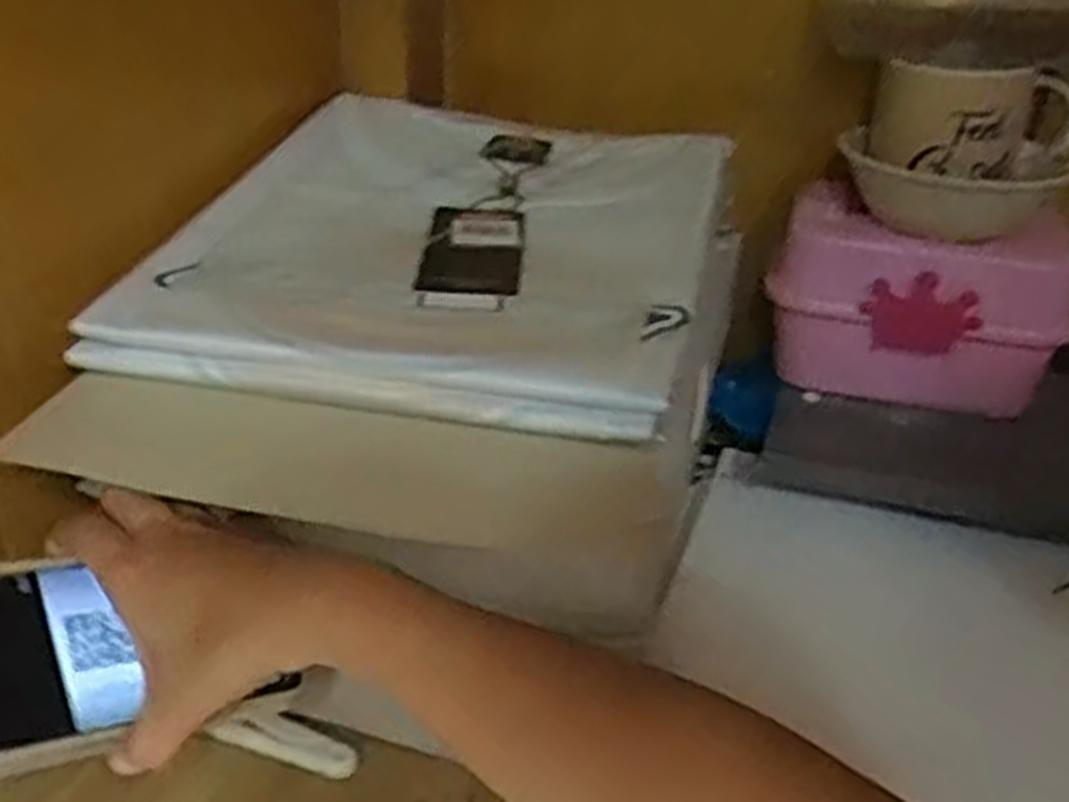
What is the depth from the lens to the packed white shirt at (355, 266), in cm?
56.8
